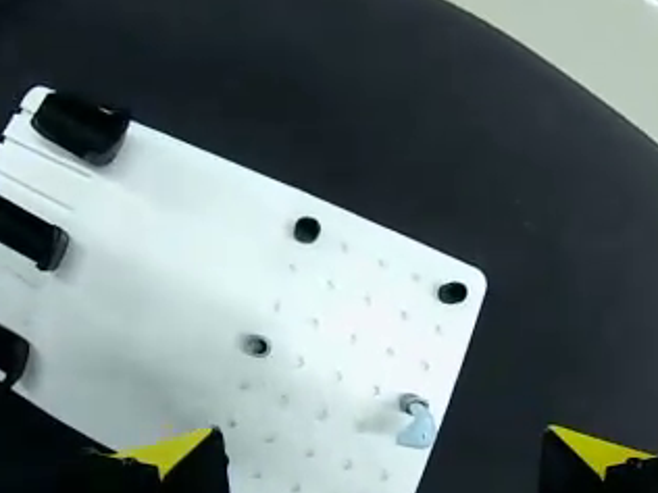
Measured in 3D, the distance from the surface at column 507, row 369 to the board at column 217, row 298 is 15.7 centimetres.
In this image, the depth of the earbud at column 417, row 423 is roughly 17.9 centimetres.
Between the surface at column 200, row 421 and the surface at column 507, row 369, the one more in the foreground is the surface at column 200, row 421.
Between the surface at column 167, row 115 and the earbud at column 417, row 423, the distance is 20.4 centimetres.
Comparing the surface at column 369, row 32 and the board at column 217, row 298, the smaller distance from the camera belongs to the board at column 217, row 298.
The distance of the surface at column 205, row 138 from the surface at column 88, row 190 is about 6.9 centimetres.
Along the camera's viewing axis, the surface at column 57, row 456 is 17.9 centimetres out.
